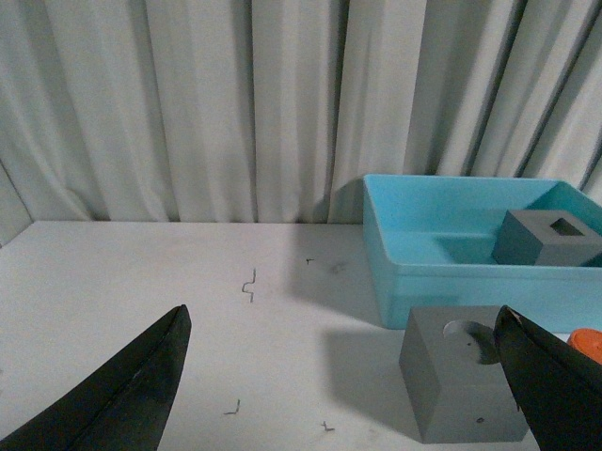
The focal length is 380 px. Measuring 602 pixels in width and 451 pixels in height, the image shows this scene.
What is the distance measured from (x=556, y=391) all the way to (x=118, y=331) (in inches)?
18.04

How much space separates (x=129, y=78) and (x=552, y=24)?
560 mm

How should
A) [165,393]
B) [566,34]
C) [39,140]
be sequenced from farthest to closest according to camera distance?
1. [39,140]
2. [566,34]
3. [165,393]

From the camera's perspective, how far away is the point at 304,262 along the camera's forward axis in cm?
55.8

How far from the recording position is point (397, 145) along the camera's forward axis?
56.6cm

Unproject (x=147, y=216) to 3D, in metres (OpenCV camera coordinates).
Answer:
(-0.260, -0.025, 0.632)

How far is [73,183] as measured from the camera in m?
0.598

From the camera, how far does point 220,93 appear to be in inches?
20.57

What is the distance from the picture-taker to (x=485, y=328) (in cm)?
34.0

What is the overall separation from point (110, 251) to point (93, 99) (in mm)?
221

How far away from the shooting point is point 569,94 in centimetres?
53.3

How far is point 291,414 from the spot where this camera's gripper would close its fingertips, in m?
0.296

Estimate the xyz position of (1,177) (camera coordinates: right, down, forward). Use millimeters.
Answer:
(-450, -81, 559)

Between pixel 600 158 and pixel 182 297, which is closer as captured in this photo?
pixel 182 297

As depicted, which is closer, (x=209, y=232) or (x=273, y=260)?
(x=273, y=260)

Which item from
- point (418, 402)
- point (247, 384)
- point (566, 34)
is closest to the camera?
point (418, 402)

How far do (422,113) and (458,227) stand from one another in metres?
0.200

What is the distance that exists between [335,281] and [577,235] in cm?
32.1

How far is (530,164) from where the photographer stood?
0.602 metres

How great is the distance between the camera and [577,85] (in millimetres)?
521

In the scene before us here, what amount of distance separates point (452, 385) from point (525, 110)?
44.0 centimetres

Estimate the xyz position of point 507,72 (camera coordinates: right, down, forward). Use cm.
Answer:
(29.0, -22.2, 52.2)

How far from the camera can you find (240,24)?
0.483 m

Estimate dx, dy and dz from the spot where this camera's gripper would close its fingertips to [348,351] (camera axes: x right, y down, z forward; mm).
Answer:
(44, 114, 317)

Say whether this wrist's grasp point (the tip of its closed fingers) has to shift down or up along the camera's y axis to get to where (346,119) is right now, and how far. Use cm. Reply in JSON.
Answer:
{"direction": "up", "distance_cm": 18.0}

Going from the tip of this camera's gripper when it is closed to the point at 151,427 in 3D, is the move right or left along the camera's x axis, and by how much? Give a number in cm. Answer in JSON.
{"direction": "left", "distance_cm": 4.1}

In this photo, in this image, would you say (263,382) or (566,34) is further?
(566,34)
